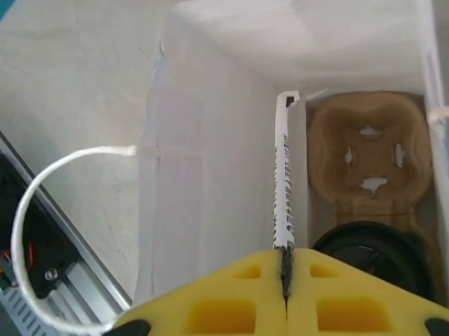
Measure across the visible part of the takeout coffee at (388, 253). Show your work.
Actual span ≈ 6.9 cm
Edge pixels: (332, 228), (431, 272)
Span in the image = √((431 − 332)² + (272 − 228)²) = 108 px
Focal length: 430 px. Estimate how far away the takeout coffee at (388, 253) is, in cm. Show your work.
Depth = focal length × actual span / span in the image = 430 × 6.9 / 108 = 27.5 cm
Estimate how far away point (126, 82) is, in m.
0.531
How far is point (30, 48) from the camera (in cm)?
59.4
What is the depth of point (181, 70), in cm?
21.9
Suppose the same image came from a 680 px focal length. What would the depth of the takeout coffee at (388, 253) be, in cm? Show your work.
Depth = focal length × actual span / span in the image = 680 × 6.9 / 108 = 43.4 cm
